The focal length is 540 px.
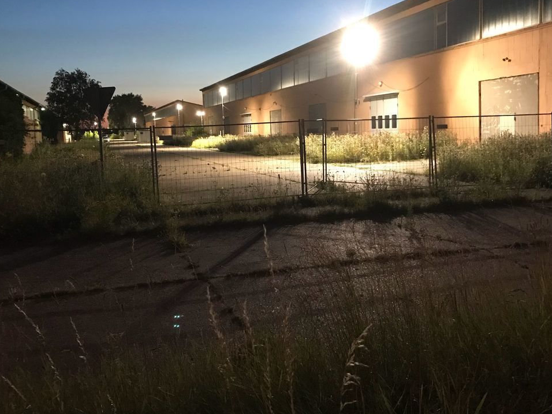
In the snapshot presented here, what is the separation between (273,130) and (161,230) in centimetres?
4066

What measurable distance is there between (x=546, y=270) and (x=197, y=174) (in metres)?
15.7

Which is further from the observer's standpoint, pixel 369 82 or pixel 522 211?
pixel 369 82

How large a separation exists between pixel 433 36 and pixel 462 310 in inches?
997

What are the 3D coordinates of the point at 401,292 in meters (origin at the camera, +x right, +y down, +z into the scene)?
(0.98, 0.67, 4.22)

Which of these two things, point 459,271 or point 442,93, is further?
point 442,93

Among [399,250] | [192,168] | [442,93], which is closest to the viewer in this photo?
[399,250]

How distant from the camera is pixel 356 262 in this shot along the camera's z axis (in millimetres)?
7029

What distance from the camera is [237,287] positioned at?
20.7 ft

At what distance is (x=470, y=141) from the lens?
906 inches

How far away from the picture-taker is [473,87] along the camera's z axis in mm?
23863

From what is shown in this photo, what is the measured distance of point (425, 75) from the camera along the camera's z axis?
26.8 meters

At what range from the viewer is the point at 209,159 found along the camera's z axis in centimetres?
2816

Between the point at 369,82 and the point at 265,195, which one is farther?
the point at 369,82

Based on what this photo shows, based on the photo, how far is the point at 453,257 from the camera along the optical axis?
7.16 metres

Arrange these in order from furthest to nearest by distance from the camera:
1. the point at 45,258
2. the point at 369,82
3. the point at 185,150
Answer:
the point at 185,150
the point at 369,82
the point at 45,258

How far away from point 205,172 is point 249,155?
12.6 meters

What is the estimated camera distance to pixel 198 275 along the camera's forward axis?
22.7 feet

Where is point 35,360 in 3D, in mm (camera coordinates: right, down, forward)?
(-1994, 1266, 4482)

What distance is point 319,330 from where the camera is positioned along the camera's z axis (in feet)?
13.6

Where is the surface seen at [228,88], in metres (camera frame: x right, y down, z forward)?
(-5.91, -14.87, 66.75)

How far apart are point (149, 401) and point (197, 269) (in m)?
4.00

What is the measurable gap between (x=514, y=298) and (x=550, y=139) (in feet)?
41.7
